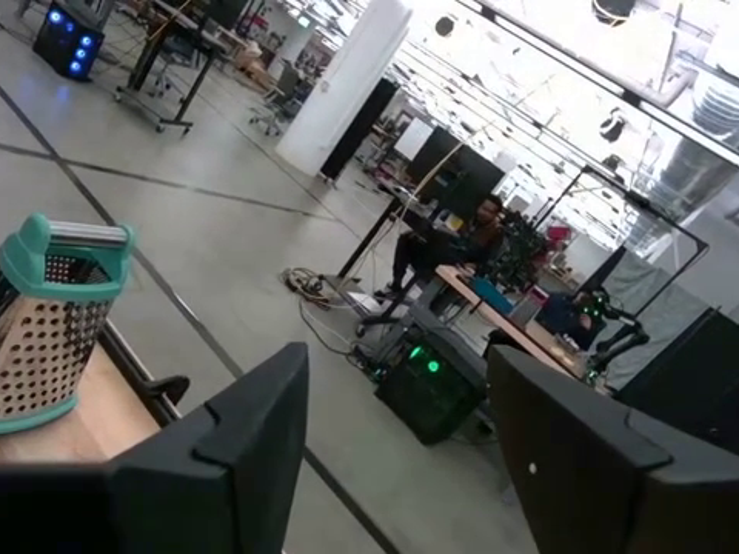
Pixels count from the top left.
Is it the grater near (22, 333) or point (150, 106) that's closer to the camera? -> The grater near (22, 333)
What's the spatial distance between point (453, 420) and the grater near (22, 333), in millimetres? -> 2931 mm
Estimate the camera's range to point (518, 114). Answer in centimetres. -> 556.3 cm
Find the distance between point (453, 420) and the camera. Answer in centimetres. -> 316.2 cm
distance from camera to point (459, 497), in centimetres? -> 285.2 cm
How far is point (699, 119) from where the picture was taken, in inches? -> 157.0 in
